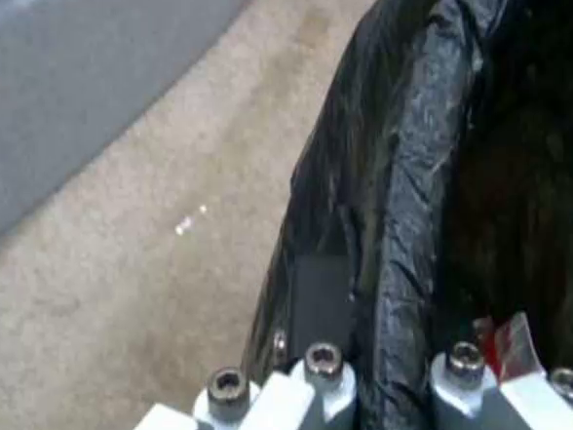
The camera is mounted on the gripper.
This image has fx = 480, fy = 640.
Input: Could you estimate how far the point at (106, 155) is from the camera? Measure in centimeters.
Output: Around 56.7 centimeters
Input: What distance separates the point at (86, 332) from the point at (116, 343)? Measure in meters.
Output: Around 0.030 meters
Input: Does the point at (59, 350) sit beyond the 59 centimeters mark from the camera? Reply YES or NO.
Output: NO
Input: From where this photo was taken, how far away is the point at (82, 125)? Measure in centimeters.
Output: Around 52.5 centimeters
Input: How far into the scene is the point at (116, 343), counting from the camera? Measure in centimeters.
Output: Around 45.4 centimeters
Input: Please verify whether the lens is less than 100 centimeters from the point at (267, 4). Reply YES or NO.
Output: YES
